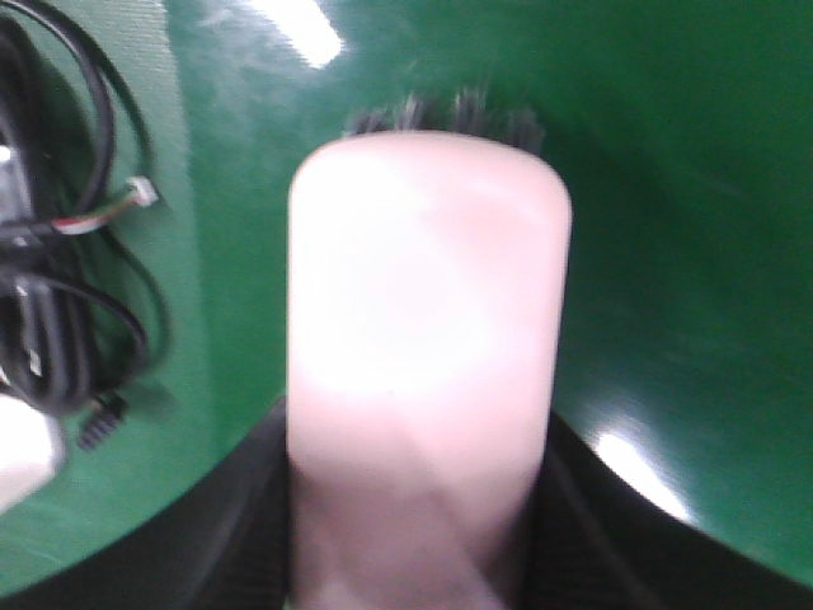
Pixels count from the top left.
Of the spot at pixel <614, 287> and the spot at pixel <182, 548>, the spot at pixel <182, 548> is higher.
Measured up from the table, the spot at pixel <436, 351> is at 3.1in.
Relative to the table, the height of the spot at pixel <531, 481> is 3.1in.
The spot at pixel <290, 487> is 3.2in above the table.
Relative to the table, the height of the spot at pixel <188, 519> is 4.0in.
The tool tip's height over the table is 2.5in.
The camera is 6.3in above the table.
